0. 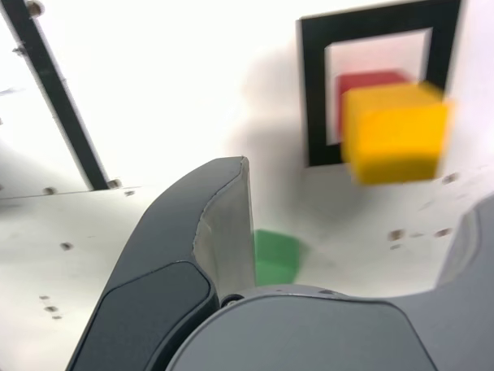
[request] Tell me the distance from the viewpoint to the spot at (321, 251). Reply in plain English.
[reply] The spot at (321, 251) has a depth from the camera of 298 millimetres.
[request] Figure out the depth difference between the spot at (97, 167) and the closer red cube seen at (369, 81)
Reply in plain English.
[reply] Relative to the camera, the spot at (97, 167) is deeper than the red cube seen at (369, 81) by 69 millimetres.
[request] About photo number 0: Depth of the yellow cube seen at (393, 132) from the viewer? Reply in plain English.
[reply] The picture puts the yellow cube seen at (393, 132) at a depth of 151 millimetres.
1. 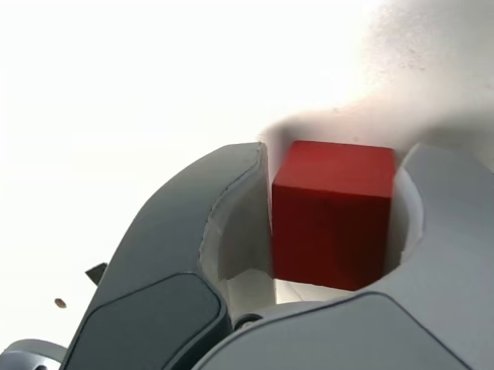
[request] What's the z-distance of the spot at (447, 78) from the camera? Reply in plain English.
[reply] Measured from the camera, the spot at (447, 78) is 134 millimetres away.
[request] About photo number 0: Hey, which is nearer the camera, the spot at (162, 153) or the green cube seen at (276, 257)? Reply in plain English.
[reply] Of the spot at (162, 153) and the green cube seen at (276, 257), nearest the camera position is the spot at (162, 153).
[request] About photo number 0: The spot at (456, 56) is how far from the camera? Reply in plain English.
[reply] The spot at (456, 56) lies at roughly 205 millimetres from the camera.
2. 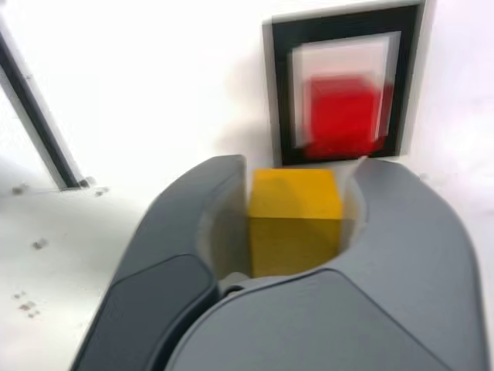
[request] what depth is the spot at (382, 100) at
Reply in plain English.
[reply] From where the picture was taken, the spot at (382, 100) is about 211 millimetres away.
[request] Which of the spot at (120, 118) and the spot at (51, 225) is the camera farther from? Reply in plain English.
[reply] Comparing how far the spot at (120, 118) and the spot at (51, 225) are from the camera, the farther is the spot at (51, 225).
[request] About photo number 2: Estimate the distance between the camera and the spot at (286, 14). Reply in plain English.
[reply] Along the camera's viewing axis, the spot at (286, 14) is 185 millimetres out.
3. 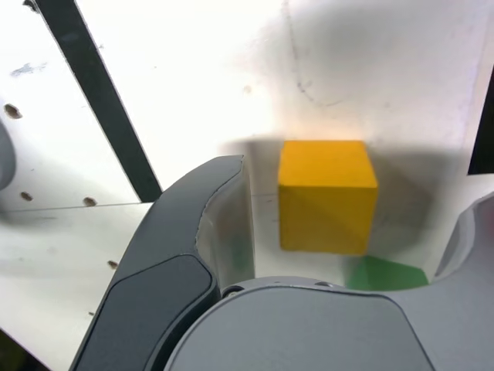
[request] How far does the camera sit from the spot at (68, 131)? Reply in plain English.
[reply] From the look of it, the spot at (68, 131) is 175 millimetres from the camera.
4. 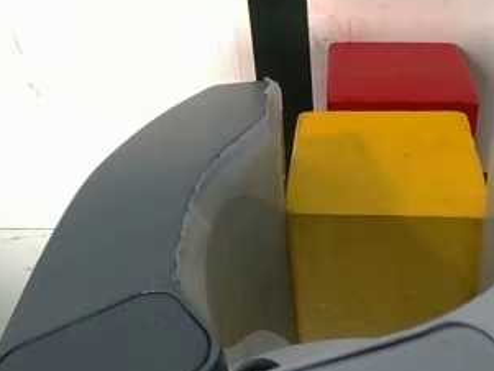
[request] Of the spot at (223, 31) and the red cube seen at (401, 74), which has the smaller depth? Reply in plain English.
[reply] Out of the spot at (223, 31) and the red cube seen at (401, 74), closest to the camera is the red cube seen at (401, 74).
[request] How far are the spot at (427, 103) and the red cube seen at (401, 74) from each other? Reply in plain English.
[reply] The real-world distance between the spot at (427, 103) and the red cube seen at (401, 74) is approximately 21 millimetres.
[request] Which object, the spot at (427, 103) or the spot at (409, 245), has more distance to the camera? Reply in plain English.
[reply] Of the spot at (427, 103) and the spot at (409, 245), the one sitting further away is the spot at (427, 103).
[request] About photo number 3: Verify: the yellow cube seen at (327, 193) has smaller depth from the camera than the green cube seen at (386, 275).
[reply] yes
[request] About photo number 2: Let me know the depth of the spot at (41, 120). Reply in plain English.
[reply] The range from the camera to the spot at (41, 120) is 229 millimetres.
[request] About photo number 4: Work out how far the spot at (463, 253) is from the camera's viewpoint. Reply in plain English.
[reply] Relative to the camera, the spot at (463, 253) sits at a depth of 120 millimetres.
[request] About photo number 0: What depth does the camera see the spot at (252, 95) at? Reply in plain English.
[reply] The estimated depth of the spot at (252, 95) from the camera is 227 millimetres.
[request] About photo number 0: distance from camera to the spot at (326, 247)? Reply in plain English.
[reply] The distance between the lens and the spot at (326, 247) is 295 millimetres.
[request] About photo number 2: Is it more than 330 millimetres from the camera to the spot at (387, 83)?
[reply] no
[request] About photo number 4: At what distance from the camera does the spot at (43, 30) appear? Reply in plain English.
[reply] The camera's distance to the spot at (43, 30) comes out to 208 millimetres.
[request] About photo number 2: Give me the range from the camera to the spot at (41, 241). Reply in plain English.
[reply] Relative to the camera, the spot at (41, 241) sits at a depth of 299 millimetres.
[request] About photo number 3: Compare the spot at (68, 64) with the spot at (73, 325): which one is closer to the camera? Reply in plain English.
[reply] Of the spot at (68, 64) and the spot at (73, 325), the shallower in depth is the spot at (68, 64).
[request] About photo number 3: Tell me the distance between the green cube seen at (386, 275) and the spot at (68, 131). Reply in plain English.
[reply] distance from the green cube seen at (386, 275) to the spot at (68, 131) is roughly 211 millimetres
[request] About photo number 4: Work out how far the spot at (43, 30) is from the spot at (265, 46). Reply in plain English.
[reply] A straight line from the spot at (43, 30) to the spot at (265, 46) would be 72 millimetres long.
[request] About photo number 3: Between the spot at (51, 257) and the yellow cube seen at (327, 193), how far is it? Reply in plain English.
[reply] The spot at (51, 257) lies at a distance from the yellow cube seen at (327, 193) of about 249 millimetres.
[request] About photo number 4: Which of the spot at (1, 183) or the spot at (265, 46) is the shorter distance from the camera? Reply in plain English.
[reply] Weighing the spot at (1, 183) against the spot at (265, 46) for camera distance, the nearer is the spot at (265, 46).
